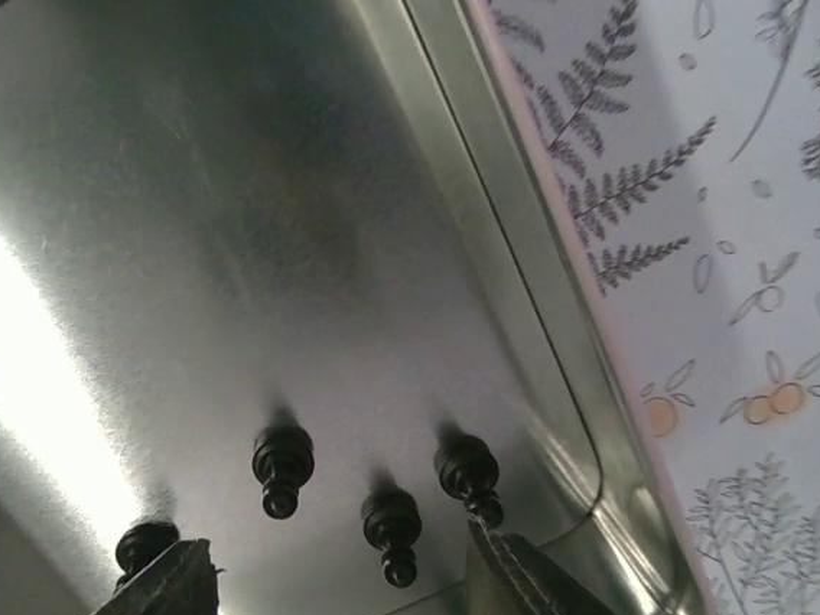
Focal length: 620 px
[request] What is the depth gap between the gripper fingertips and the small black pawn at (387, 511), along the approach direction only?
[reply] 6.0 centimeters
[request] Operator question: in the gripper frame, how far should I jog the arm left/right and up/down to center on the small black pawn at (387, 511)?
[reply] right by 0.9 centimeters, then down by 3.8 centimeters
